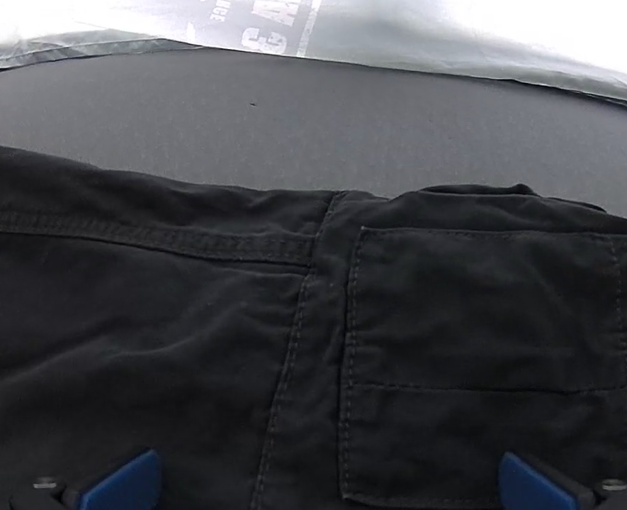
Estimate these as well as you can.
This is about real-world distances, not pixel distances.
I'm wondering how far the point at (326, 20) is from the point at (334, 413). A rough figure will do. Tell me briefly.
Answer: About 265 mm.
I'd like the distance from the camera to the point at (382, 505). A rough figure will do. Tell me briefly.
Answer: Somewhere near 127 mm.
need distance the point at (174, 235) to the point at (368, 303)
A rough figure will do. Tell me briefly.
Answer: approx 79 mm
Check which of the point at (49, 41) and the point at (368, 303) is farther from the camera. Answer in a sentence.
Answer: The point at (49, 41), it's more distant.
